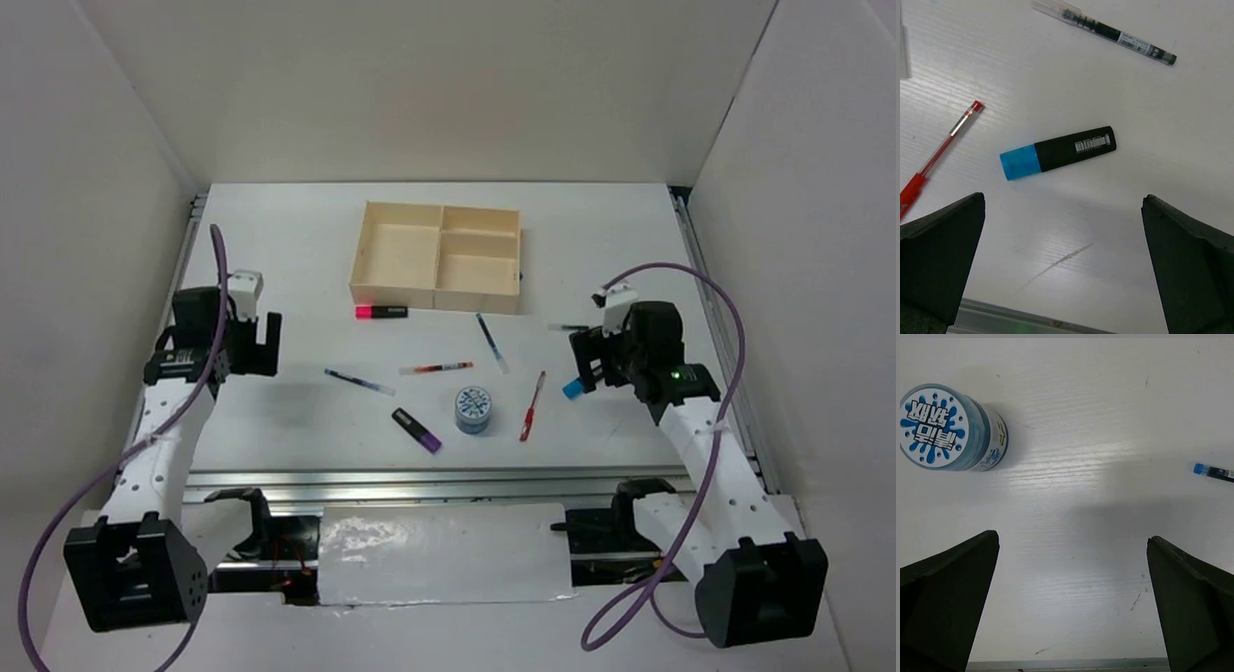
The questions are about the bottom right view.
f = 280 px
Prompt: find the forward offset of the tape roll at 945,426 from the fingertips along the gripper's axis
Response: 93 mm.

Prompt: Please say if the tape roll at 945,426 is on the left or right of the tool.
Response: Left.

